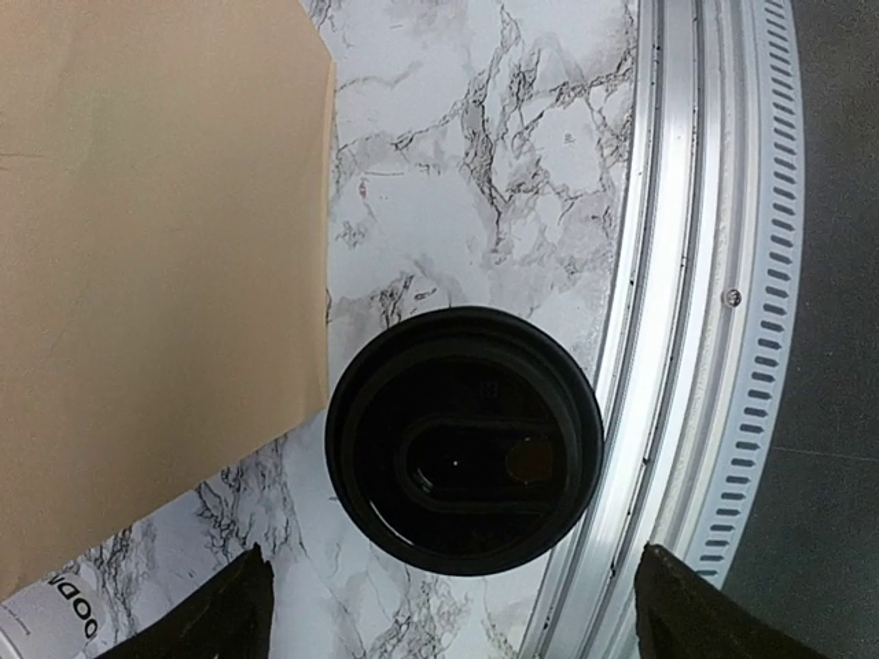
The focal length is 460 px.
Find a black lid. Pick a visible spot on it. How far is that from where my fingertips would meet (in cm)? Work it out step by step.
Where the fingertips would meet: at (452, 580), depth: about 9.3 cm
Black lid: at (464, 433), depth: about 13.1 cm
Ahead = object depth - fingertip depth = 13.1 - 9.3 = 3.8 cm
Right of the fingertips: about 0.4 cm
Down from the fingertips: about -2.6 cm
Total distance = sqrt(ahead^2 + right^2 + down^2) = sqrt(3.8^2 + 0.4^2 + (-2.6)^2) = 4.6 cm
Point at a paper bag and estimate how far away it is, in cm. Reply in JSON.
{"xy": [166, 122], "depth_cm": 10.1}
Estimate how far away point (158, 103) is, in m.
0.095
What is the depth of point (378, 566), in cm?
25.9
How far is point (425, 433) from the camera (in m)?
0.131
